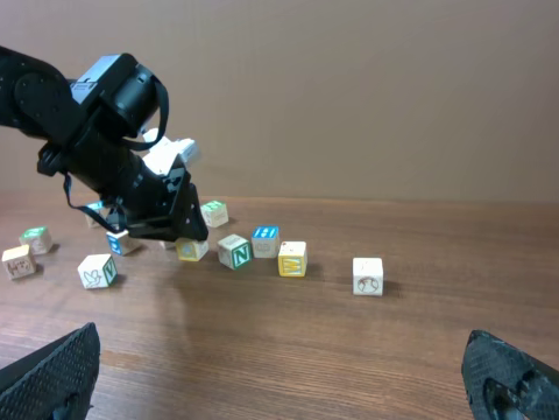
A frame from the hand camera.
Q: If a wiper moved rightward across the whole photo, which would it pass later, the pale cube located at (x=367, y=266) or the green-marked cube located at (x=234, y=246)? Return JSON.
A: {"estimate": "the pale cube"}
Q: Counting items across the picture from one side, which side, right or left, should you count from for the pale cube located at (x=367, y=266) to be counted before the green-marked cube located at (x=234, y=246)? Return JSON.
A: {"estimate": "right"}
